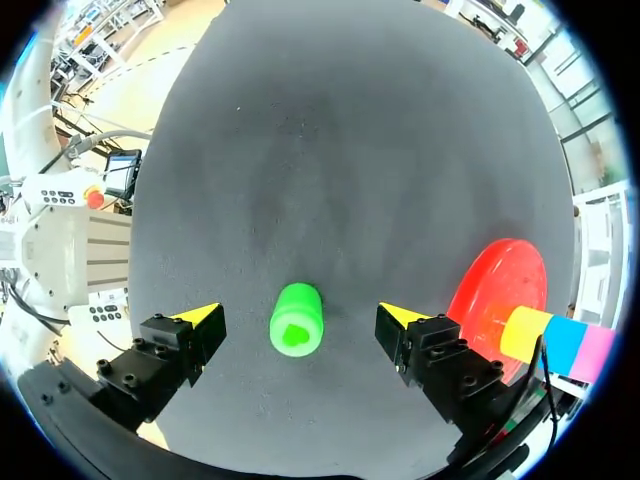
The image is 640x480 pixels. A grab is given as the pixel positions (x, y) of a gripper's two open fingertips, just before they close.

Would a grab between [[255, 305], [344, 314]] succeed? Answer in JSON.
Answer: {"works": true}

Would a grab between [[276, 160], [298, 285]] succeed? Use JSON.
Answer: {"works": false, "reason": "finger_hits_object"}

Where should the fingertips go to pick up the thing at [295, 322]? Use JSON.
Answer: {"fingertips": [[259, 303], [339, 317]]}

